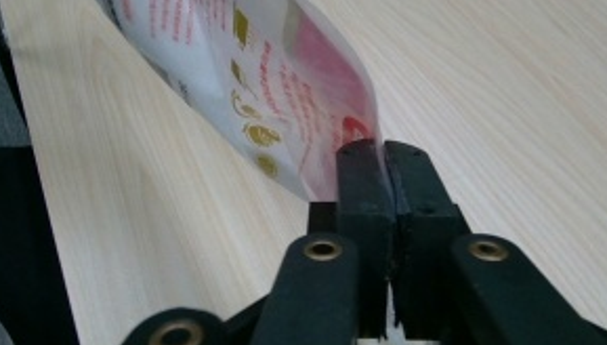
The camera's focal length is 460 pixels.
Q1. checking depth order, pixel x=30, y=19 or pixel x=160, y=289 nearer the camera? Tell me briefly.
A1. Comparing pixel x=30, y=19 with pixel x=160, y=289, the nearer to the camera is pixel x=160, y=289.

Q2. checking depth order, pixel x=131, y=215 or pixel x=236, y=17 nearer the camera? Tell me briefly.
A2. Comparing pixel x=131, y=215 with pixel x=236, y=17, the nearer to the camera is pixel x=236, y=17.

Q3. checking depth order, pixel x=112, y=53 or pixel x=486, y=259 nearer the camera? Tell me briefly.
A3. Comparing pixel x=112, y=53 with pixel x=486, y=259, the nearer to the camera is pixel x=486, y=259.

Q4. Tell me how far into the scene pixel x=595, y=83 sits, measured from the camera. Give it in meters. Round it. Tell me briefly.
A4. The estimated depth of pixel x=595, y=83 from the camera is 0.40 metres.

